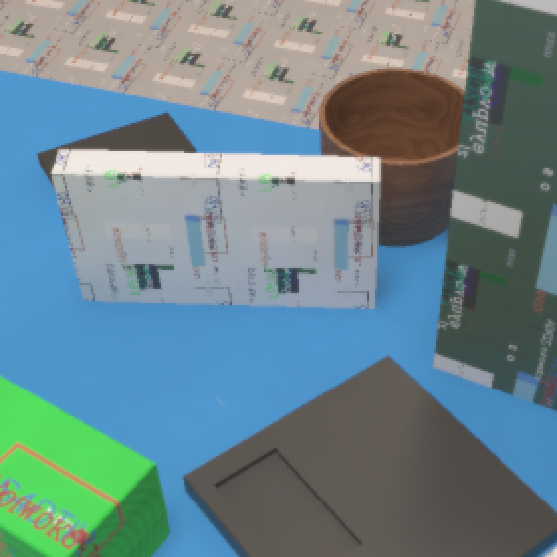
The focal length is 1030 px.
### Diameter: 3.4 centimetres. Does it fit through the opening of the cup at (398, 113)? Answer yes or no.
Yes

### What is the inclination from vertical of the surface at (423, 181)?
1 deg

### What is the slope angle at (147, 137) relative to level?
0 deg

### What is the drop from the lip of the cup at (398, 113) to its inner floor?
4.8 centimetres

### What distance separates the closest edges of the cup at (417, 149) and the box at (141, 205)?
2.2 centimetres

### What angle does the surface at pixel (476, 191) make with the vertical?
0 deg

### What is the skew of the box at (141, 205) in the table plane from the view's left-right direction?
4 deg

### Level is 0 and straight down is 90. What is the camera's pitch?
44 deg

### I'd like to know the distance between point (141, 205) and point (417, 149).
16.2 centimetres

